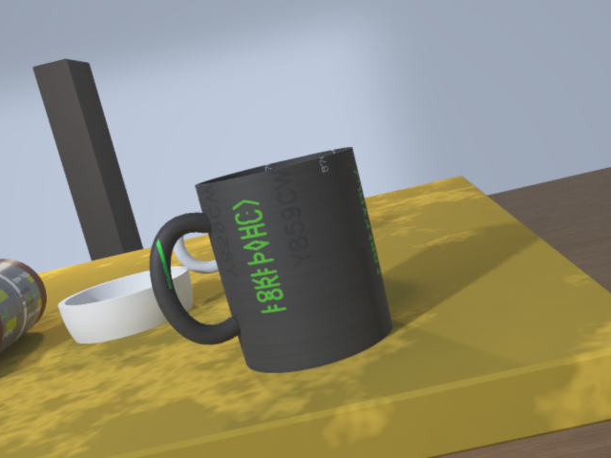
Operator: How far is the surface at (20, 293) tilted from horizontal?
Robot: 78 degrees.
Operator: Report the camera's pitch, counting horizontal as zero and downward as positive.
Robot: 8 degrees.
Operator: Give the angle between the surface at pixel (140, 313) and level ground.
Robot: 82 degrees.
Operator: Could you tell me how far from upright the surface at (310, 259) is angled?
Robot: 1 degree.
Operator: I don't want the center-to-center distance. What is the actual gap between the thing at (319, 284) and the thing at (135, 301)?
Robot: 130 mm.
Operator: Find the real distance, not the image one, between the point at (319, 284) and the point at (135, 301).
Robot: 209 mm.
